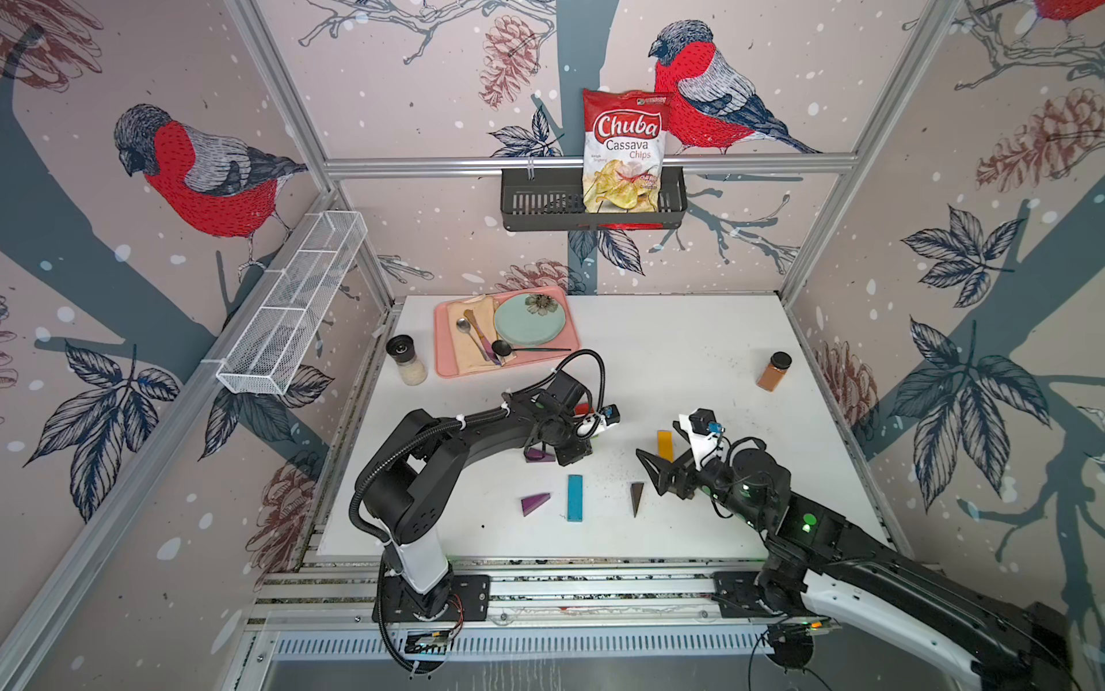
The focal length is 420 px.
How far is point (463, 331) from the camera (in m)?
1.134
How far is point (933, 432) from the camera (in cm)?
78.9
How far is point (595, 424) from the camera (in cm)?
78.6
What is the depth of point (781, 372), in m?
0.968
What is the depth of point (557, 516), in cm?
84.4
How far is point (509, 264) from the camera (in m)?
1.187
